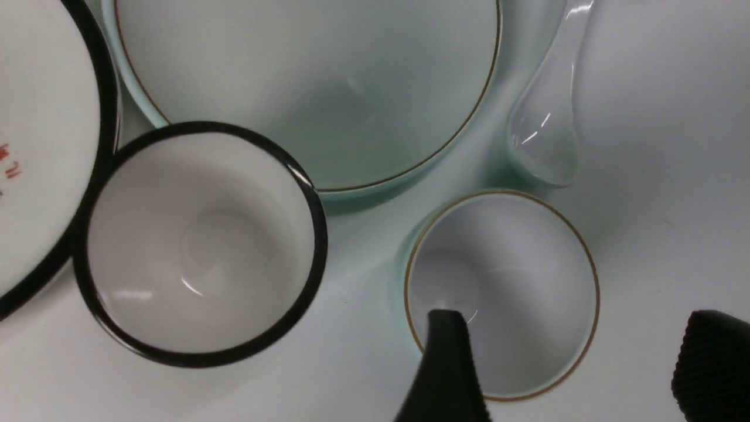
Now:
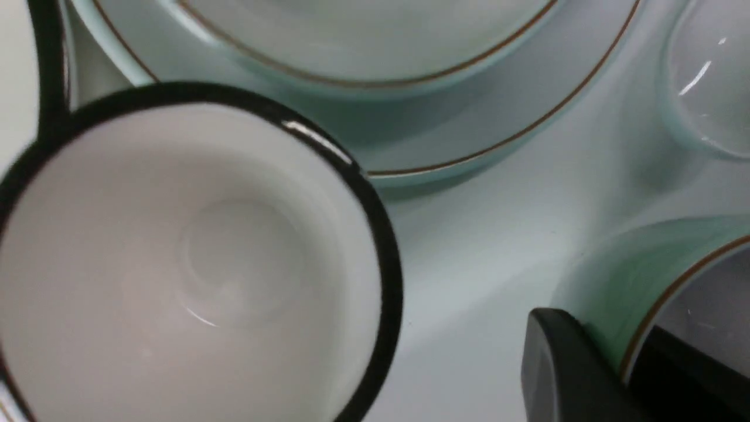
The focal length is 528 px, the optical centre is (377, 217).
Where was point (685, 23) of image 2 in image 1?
[541, 86]
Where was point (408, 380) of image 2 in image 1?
[344, 336]
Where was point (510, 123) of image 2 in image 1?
[415, 148]
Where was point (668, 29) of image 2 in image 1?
[530, 90]
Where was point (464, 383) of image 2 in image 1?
[386, 340]
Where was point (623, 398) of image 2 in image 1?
on the gripper
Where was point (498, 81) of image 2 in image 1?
[407, 120]
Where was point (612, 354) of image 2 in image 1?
on the gripper
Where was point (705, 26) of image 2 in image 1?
[557, 88]
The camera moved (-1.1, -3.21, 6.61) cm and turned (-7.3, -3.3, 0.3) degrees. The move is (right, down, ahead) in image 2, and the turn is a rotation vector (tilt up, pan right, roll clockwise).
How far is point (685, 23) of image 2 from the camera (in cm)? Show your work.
Match in image 1: (541, 86)
Lens distortion: small
Without the rotation = (541, 86) rotated by (7.3, 3.3, -0.3) degrees = (582, 7)
Shift in x = 582 - 685 = -103 px
Pixels from centre = 582 - 377 = 205 px
Depth = (focal length * move right - pixels from centre * move ahead) / shift = (528 * (-1.1) - 205 * 6.61) / (-103) = (-580.8 - 1355.05) / (-103) = -1935.85 / (-103) = 18.8 cm
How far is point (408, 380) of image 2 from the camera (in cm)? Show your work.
Match in image 1: (344, 336)
Lens distortion: small
Without the rotation = (344, 336) rotated by (7.3, 3.3, -0.3) degrees = (375, 267)
Shift in y = 267 - 380 = -113 px
Pixels from centre = 267 - 217 = 50 px
Depth = (focal length * move down - pixels from centre * move ahead) / shift = (528 * (-3.21) - 50 * 6.61) / (-113) = (-1694.88 - 330.5) / (-113) = -2025.38 / (-113) = 17.9 cm
